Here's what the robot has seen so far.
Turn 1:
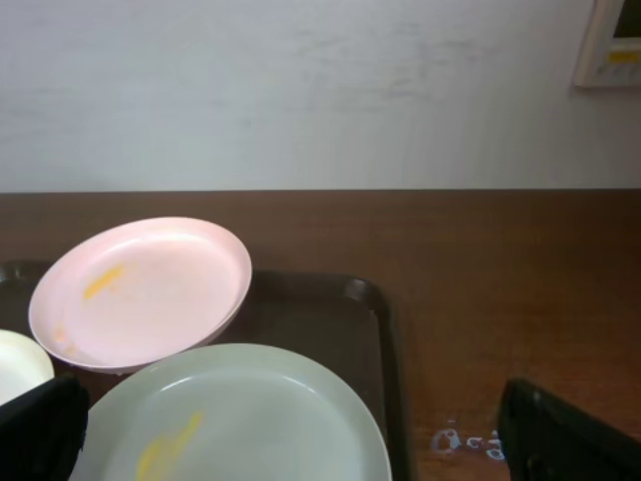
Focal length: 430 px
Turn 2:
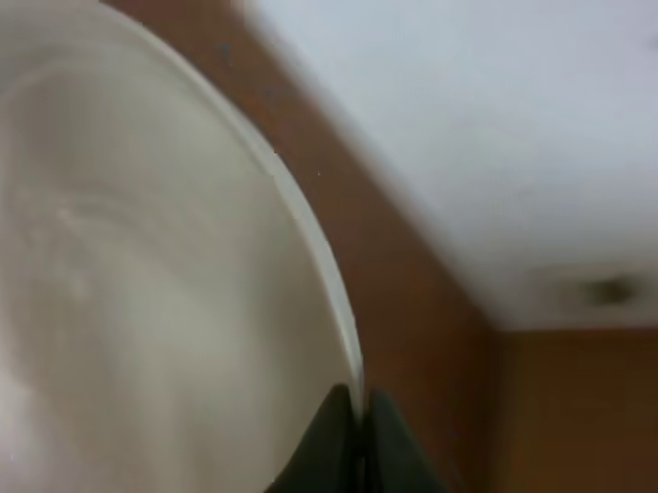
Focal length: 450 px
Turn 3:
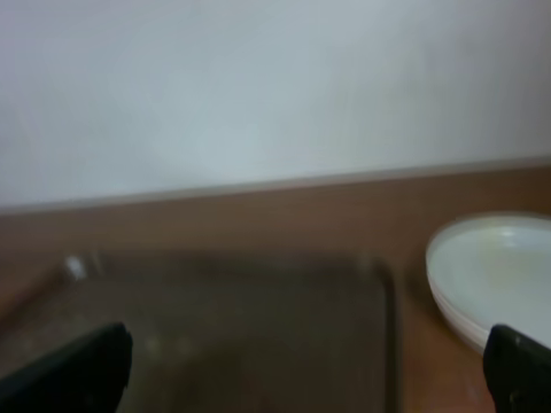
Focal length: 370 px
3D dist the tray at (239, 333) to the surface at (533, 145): 53.1 cm
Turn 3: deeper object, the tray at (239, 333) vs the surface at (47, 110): the surface at (47, 110)
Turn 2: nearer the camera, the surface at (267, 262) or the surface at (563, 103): the surface at (267, 262)
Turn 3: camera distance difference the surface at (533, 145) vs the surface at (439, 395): 29.6 cm
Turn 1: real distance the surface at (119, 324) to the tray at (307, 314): 16.4 cm
